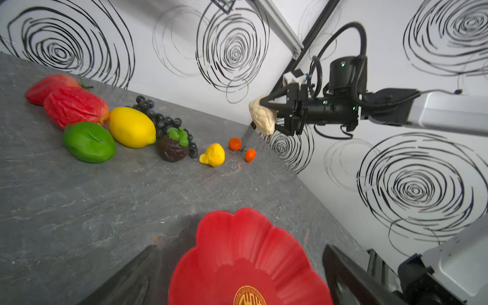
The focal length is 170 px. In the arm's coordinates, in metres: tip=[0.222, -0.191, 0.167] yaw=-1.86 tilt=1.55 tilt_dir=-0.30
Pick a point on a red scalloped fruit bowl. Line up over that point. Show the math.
Red scalloped fruit bowl: pixel (246, 265)
Spot straight below the gripper: below the picture
Error right in the picture ≈ 0.112 m
Error up in the picture ≈ 0.112 m
Picture right, in the arm's axes = (cos(yaw), sin(yaw)) = (cos(-1.86), sin(-1.86)) = (-0.285, -0.958)
Picture up, in the arm's axes = (-sin(yaw), cos(yaw)) = (0.958, -0.285)
Move = error right × picture right + error up × picture up = 0.112 × (-0.285, -0.958) + 0.112 × (0.958, -0.285) = (0.075, -0.139) m
Target = tip + move = (0.222, -0.191) + (0.075, -0.139) = (0.297, -0.330) m
Distance to move = √(0.075² + (-0.139)²) = 0.158 m
Lined up before the move (within 0.02 m)? 0.158 ≥ 0.02, so no
